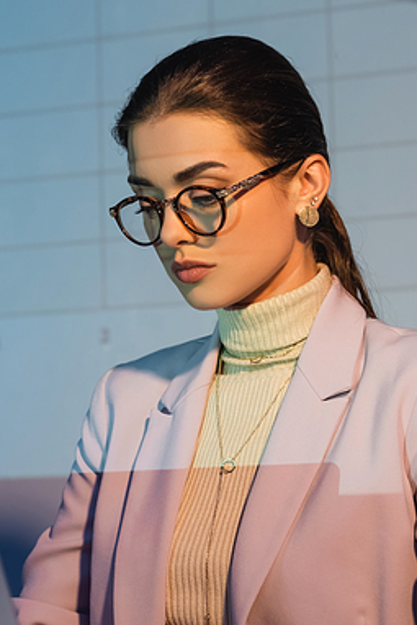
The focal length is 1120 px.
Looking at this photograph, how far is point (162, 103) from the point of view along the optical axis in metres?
1.55

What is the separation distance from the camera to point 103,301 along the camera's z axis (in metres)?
1.85

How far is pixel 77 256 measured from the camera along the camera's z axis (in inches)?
73.6

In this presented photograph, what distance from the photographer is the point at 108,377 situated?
1.69m

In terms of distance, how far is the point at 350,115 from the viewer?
1.70 meters

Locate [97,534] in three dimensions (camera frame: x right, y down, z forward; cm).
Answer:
(-15, 29, 148)

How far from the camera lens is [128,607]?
1.40 m

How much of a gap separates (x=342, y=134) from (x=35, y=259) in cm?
56

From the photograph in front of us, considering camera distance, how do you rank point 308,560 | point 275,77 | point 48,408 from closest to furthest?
point 308,560 → point 275,77 → point 48,408

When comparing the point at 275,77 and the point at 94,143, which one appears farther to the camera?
the point at 94,143

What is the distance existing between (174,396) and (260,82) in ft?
1.51

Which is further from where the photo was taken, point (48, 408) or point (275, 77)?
point (48, 408)

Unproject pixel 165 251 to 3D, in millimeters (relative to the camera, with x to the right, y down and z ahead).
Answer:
(-57, -82, 1513)

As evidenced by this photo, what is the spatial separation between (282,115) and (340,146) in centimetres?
17

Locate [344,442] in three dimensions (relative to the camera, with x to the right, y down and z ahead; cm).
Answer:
(17, 16, 138)

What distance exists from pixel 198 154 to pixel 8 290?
1.82ft

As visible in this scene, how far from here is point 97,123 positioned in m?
1.88

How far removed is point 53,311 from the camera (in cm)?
189

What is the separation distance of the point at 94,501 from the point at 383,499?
0.44 m

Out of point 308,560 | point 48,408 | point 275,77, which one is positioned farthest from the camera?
point 48,408

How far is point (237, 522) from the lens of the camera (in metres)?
1.43

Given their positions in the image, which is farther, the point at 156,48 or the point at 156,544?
the point at 156,48

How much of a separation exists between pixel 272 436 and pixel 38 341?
2.00 feet
